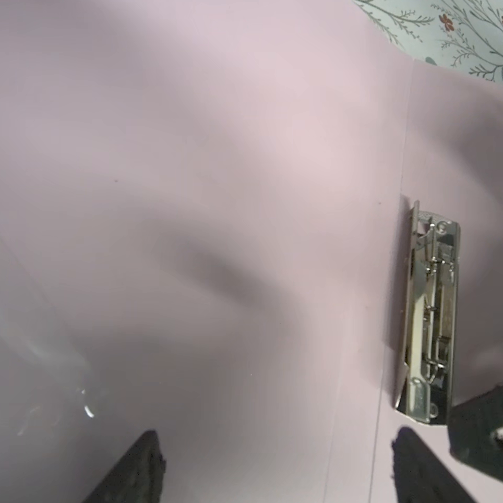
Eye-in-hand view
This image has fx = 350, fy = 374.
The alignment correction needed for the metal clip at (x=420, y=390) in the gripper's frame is 67 mm right and 38 mm down.
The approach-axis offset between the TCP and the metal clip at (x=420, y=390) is 54 mm.
